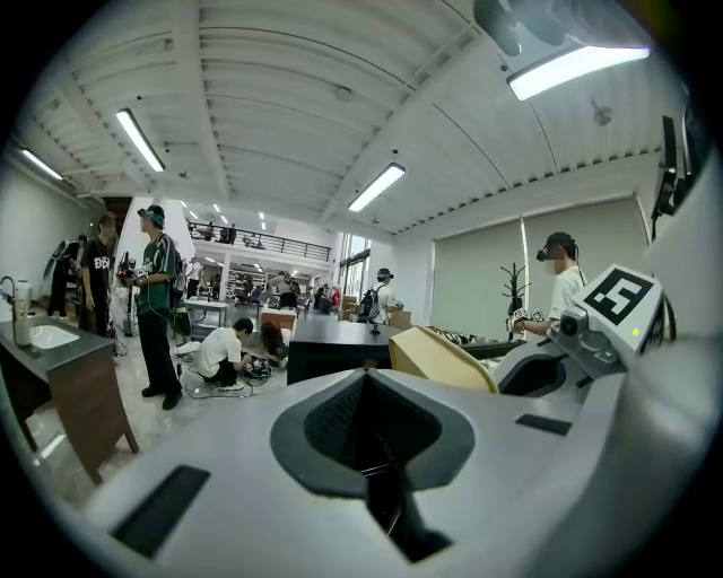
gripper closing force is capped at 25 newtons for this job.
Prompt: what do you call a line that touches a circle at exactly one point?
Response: it's called a tangent.

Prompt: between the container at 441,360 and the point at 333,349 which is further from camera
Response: The point at 333,349.

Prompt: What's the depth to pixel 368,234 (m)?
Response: 3.67m.

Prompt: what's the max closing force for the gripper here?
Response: 25 newtons

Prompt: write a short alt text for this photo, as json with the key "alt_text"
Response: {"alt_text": "fisheye view from a gripper in a bright, high-ceilinged room where several people stand or crouch, some wearing headsets"}

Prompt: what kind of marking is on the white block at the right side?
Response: it has a black and white square marker, like a fiducial tag.

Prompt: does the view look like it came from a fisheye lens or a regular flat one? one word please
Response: fisheye

